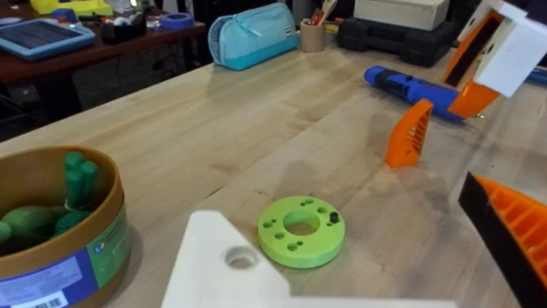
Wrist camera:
> Answer this for the image: point (x=353, y=77) closer to the camera than point (x=344, y=155)? Yes or no?
no
> Of point (x=106, y=28) and point (x=399, y=87), which is a longer way from the camera? Tell me briefly.
Of point (x=106, y=28) and point (x=399, y=87), the camera is farther from point (x=106, y=28).
> How far is point (x=265, y=219) from me, looking through this camera? Tell me briefly.
In camera coordinates, point (x=265, y=219) has a depth of 384 millimeters.
> Estimate the true distance between point (x=87, y=129) and point (x=106, y=28). Tell me briefly.
The straight-line distance between point (x=87, y=129) and point (x=106, y=28) is 684 millimeters.
> What depth does the camera see point (x=158, y=108) at? Tell me briefly.
In this image, the depth of point (x=158, y=108) is roughly 640 millimeters.
> From where this photo was taken, how far away is point (x=87, y=129)? Tell me briefly.
Point (x=87, y=129) appears at a camera distance of 583 millimeters.
